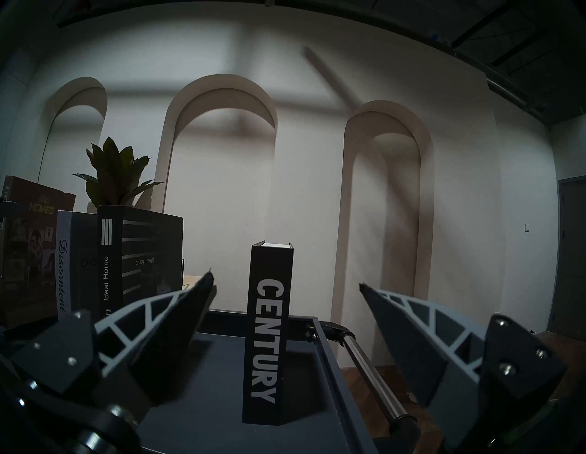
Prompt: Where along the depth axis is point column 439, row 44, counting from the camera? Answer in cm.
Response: 177.6 cm.

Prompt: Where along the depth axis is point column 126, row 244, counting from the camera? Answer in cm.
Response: 23.3 cm.

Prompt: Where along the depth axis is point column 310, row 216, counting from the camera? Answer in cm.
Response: 154.8 cm.

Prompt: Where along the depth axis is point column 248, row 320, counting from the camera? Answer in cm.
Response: 23.9 cm.

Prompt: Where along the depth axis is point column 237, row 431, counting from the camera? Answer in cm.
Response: 22.1 cm.

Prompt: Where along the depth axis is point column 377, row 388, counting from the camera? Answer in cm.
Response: 26.2 cm.

